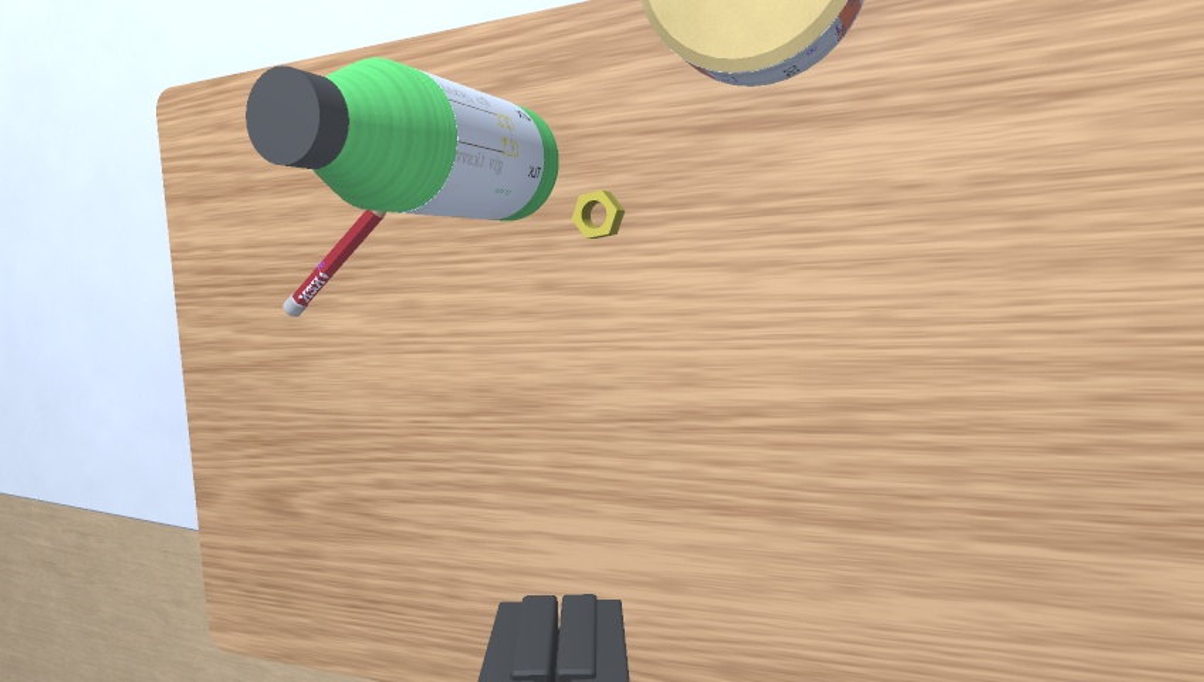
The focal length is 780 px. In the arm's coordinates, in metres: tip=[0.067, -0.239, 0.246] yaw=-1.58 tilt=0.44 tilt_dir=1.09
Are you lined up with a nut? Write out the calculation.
Nut: pixel (585, 210)
Spot straight below the gripper: (778, 419)
Gap right in the picture ~ -0.084 m
Gap up in the picture ~ 0.091 m
Picture right, in the arm's axes = (cos(yaw), sin(yaw)) = (cos(-1.58), sin(-1.58)) = (-0.009, -1.000)
Picture up, in the arm's axes = (-sin(yaw), cos(yaw)) = (1.000, -0.009)
Move = gap right * picture right + gap up * picture up = -0.084 * (-0.009, -1.000) + 0.091 * (1.000, -0.009) = (0.092, 0.083) m
Goal = tip + move = (0.067, -0.239) + (0.092, 0.083) = (0.159, -0.156) m
Length of the move = sqrt(0.092**2 + 0.083**2) = 0.124 m
Lined up (within 0.02 m)? 0.124 >= 0.02, so no
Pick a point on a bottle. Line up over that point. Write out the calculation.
Bottle: pixel (405, 141)
Spot straight below the gripper: (778, 419)
Gap right in the picture ~ -0.105 m
Gap up in the picture ~ 0.110 m
Picture right, in the arm's axes = (cos(yaw), sin(yaw)) = (cos(-1.58), sin(-1.58)) = (-0.009, -1.000)
Picture up, in the arm's axes = (-sin(yaw), cos(yaw)) = (1.000, -0.009)
Move = gap right * picture right + gap up * picture up = -0.105 * (-0.009, -1.000) + 0.110 * (1.000, -0.009) = (0.111, 0.104) m
Goal = tip + move = (0.067, -0.239) + (0.111, 0.104) = (0.178, -0.135) m
Length of the move = sqrt(0.111**2 + 0.104**2) = 0.152 m
Lined up before the move (within 0.02 m)? 0.152 >= 0.02, so no
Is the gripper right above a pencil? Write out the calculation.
Pencil: pixel (332, 262)
Spot straight below the gripper: (778, 419)
Gap right in the picture ~ -0.227 m
Gap up in the picture ~ 0.072 m
Picture right, in the arm's axes = (cos(yaw), sin(yaw)) = (cos(-1.58), sin(-1.58)) = (-0.009, -1.000)
Picture up, in the arm's axes = (-sin(yaw), cos(yaw)) = (1.000, -0.009)
Move = gap right * picture right + gap up * picture up = -0.227 * (-0.009, -1.000) + 0.072 * (1.000, -0.009) = (0.074, 0.226) m
Goal = tip + move = (0.067, -0.239) + (0.074, 0.226) = (0.141, -0.013) m
Length of the move = sqrt(0.074**2 + 0.226**2) = 0.238 m
Lined up (within 0.02 m)? 0.238 >= 0.02, so no
